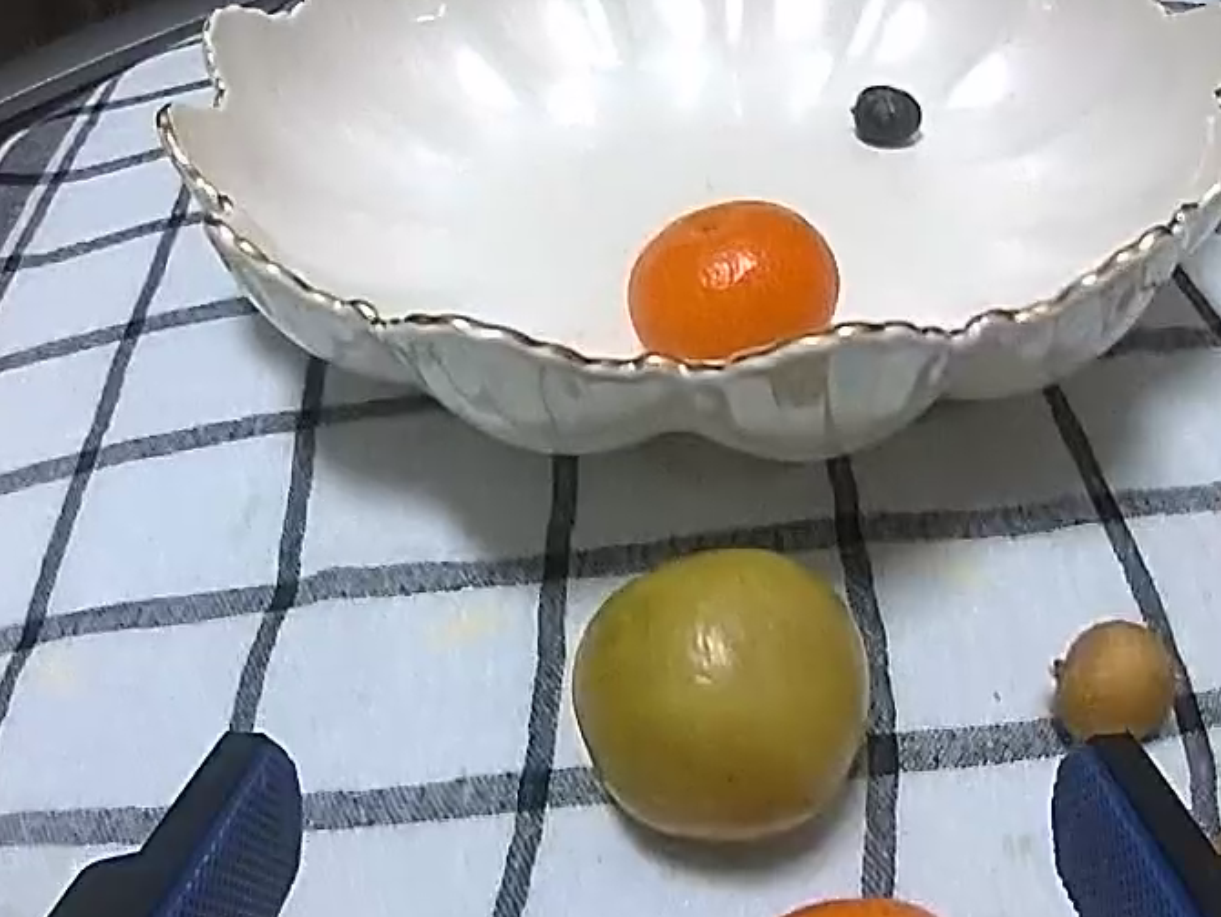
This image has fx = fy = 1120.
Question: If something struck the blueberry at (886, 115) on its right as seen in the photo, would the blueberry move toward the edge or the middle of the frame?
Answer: the middle

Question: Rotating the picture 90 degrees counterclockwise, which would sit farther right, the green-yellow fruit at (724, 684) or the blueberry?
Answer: the green-yellow fruit

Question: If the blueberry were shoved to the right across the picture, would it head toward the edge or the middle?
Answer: the edge

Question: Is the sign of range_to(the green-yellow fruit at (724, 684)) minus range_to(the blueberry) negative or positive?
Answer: negative

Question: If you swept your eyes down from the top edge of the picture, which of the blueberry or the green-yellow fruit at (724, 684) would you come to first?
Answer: the blueberry

